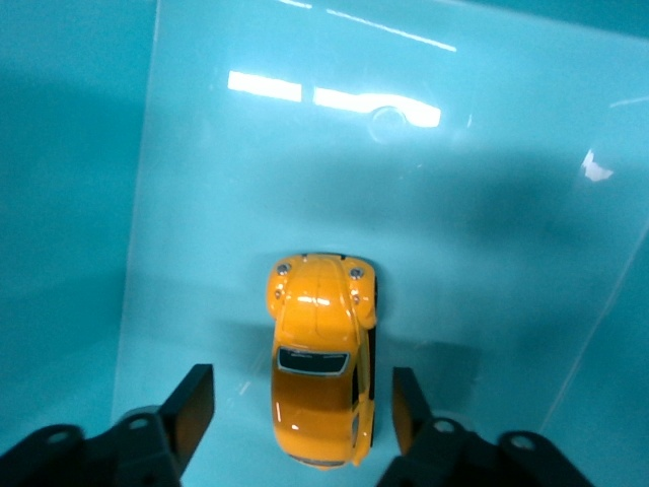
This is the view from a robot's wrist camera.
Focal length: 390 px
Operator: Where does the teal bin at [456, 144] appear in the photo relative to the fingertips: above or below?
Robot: above
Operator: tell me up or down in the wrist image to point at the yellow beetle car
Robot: up
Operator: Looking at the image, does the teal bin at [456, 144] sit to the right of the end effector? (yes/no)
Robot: yes
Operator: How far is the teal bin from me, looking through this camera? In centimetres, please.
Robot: around 16 cm
